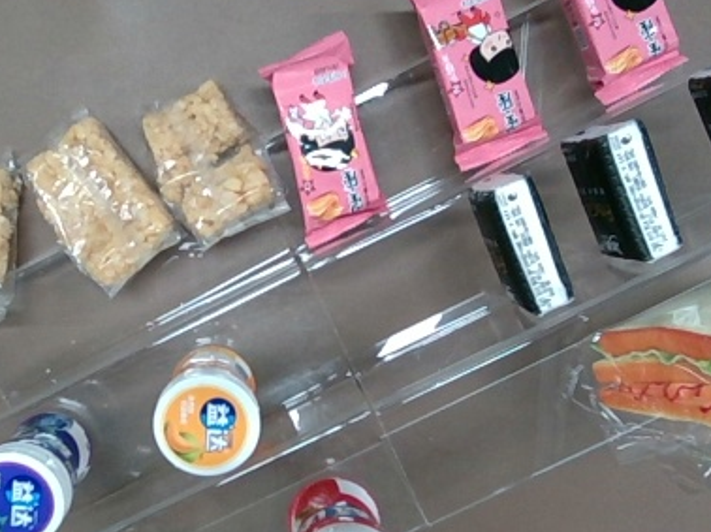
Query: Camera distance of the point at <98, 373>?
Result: Estimated at 50.8 cm.
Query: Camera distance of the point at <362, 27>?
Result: Estimated at 52.2 cm.
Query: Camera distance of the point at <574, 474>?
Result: Estimated at 56.9 cm.
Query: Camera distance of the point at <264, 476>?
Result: Estimated at 45.9 cm.
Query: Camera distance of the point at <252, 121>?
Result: Estimated at 51.5 cm.
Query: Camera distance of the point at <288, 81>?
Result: Estimated at 45.6 cm.
